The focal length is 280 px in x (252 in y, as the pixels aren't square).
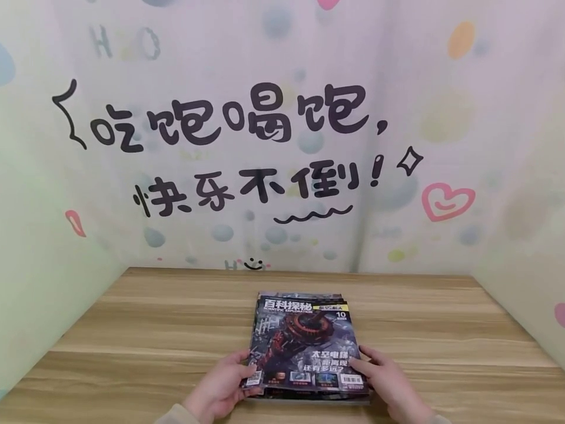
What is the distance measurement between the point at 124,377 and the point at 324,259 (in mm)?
533

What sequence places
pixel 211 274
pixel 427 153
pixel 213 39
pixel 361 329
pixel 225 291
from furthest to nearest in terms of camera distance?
pixel 211 274 → pixel 225 291 → pixel 427 153 → pixel 361 329 → pixel 213 39

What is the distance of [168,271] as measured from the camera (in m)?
0.833

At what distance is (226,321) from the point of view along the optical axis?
63.6 centimetres

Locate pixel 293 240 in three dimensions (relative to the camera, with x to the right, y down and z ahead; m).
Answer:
(0.030, 0.085, 0.766)

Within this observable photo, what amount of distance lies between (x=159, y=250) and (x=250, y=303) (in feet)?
1.024

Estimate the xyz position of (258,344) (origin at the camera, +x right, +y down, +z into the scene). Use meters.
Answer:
(-0.047, 0.288, 0.552)

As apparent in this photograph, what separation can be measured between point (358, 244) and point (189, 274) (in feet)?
1.622

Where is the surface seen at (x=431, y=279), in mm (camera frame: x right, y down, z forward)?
(426, 213, 804)

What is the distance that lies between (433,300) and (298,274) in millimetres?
357

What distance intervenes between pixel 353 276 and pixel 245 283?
311 millimetres

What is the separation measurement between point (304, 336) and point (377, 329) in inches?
6.56

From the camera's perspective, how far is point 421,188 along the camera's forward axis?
708 millimetres

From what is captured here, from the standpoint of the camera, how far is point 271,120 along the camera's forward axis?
615 mm

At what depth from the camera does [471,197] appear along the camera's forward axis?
69.9 centimetres

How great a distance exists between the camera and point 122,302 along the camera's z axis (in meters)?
0.688

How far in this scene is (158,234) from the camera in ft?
2.478

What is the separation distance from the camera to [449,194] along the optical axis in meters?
0.708

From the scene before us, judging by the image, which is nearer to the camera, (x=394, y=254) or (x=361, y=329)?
(x=361, y=329)

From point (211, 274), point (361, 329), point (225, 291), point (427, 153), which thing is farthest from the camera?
point (211, 274)

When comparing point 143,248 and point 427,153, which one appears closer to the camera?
point 427,153

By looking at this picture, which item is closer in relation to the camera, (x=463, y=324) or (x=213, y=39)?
(x=213, y=39)

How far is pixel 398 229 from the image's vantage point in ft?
2.481
